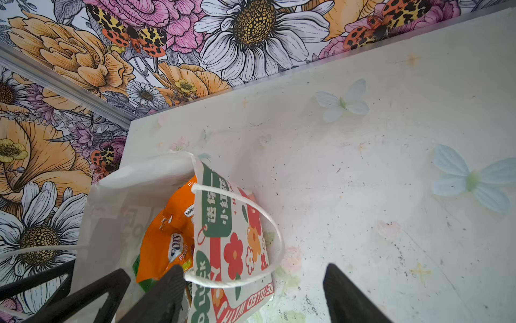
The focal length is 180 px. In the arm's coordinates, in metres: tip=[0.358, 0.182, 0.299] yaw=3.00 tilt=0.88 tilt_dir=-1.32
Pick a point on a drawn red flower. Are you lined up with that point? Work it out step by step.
Drawn red flower: pixel (233, 249)
Where the gripper would land if it went straight down: (314, 246)
Error right in the image ≈ -0.062 m
Error up in the image ≈ 0.005 m
Image right, in the arm's axes = (cos(yaw), sin(yaw)) = (cos(3.00), sin(3.00)) = (-0.990, 0.141)
Image up, in the arm's axes = (-sin(yaw), cos(yaw)) = (-0.141, -0.990)
Move = error right × image right + error up × image up = -0.062 × (-0.990, 0.141) + 0.005 × (-0.141, -0.990) = (0.061, -0.014) m
Target = tip + move = (0.358, 0.182) + (0.061, -0.014) = (0.419, 0.168) m
Length of the move = √(0.061² + (-0.014)²) = 0.063 m
Lined up (within 0.02 m)? 0.063 ≥ 0.02, so no
